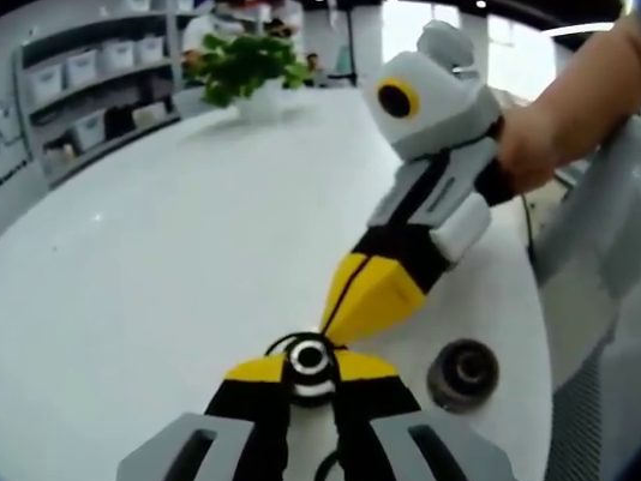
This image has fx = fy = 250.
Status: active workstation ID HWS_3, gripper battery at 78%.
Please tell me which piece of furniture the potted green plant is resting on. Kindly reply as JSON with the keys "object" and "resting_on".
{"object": "potted green plant", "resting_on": "white table"}

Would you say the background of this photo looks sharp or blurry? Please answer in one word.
Blurry

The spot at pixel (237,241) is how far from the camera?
~236 mm

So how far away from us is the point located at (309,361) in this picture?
~122 mm

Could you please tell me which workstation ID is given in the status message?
HWS_3

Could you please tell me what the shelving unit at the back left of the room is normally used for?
Storing and organizing items

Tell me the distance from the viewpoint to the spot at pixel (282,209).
~278 mm

